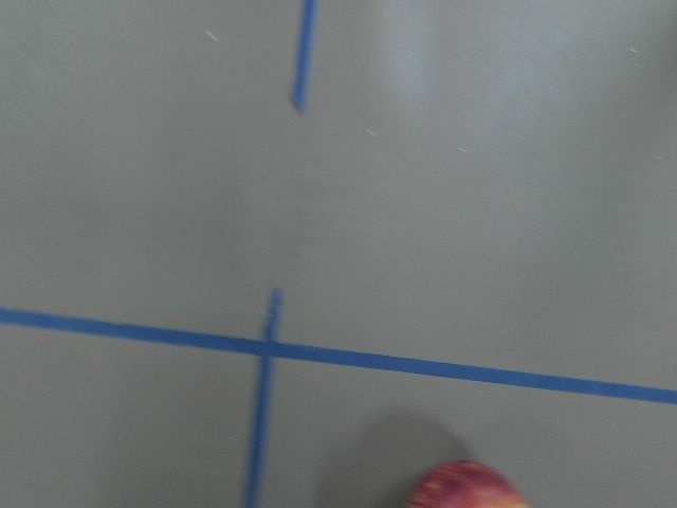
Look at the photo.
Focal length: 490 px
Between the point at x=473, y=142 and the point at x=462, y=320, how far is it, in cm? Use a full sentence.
The distance separating the point at x=462, y=320 and the point at x=473, y=142 is roughly 12.6 cm.
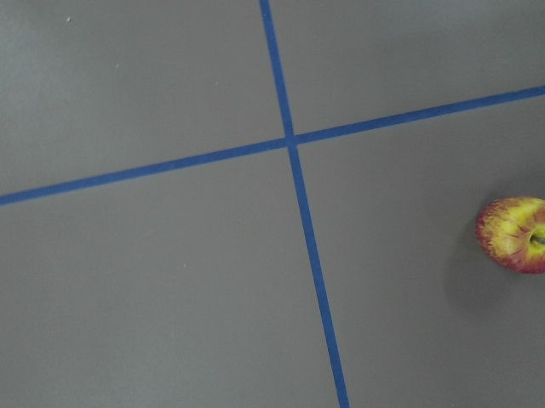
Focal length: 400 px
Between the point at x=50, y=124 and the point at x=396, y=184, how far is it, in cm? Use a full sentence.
The distance separating the point at x=396, y=184 and the point at x=50, y=124 is roughly 35.6 cm.
